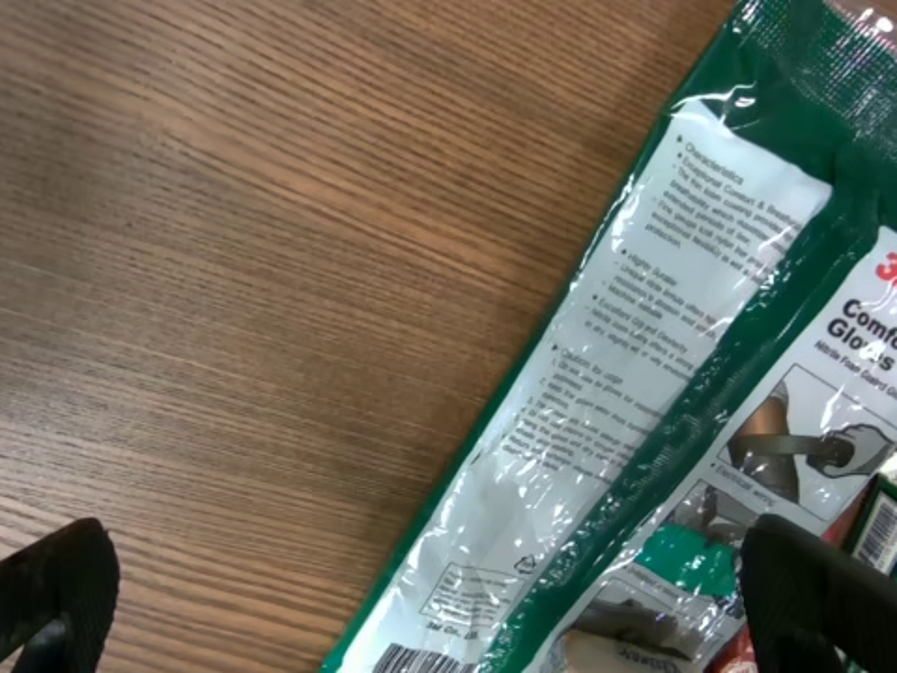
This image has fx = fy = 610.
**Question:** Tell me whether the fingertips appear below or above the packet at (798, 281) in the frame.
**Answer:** below

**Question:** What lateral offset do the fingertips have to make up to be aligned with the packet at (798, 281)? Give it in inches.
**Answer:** 4.3 inches right

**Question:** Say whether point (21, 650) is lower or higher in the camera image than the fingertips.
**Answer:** lower

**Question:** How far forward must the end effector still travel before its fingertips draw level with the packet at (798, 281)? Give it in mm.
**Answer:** approx. 99 millimetres

